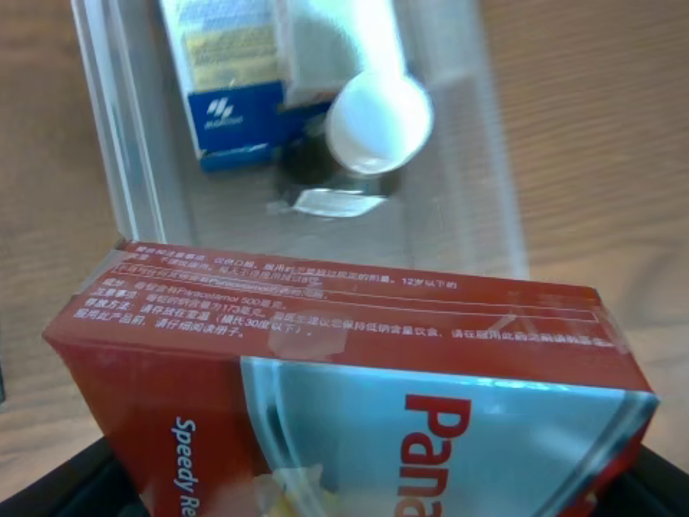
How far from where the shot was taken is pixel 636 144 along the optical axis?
293 millimetres

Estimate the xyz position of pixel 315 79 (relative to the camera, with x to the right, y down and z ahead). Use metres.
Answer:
(-0.013, -0.076, 0.198)

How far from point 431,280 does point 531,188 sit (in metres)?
0.233

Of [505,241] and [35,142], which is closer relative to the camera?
[35,142]

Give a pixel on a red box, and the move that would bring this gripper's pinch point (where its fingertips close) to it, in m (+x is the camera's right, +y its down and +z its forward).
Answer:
[361,388], offset (0.002, -0.018, -0.040)

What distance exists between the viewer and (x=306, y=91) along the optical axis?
0.200 metres

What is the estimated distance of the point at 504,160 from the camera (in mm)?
276

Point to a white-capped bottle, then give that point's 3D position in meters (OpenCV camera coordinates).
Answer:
(378,122), at (0.010, -0.041, 0.142)

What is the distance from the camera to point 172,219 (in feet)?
0.790

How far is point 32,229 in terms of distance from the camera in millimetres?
229

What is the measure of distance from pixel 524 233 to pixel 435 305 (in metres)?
0.232

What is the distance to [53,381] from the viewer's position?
229 millimetres

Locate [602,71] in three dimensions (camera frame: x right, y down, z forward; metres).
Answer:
(0.162, -0.118, 0.289)

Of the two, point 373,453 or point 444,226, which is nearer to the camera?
point 373,453

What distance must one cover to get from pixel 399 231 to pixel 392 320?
8.00 inches

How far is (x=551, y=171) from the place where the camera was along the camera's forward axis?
282mm

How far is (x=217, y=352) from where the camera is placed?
5.5 centimetres

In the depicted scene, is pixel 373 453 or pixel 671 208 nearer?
pixel 373 453

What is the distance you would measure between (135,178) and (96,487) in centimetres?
20.1
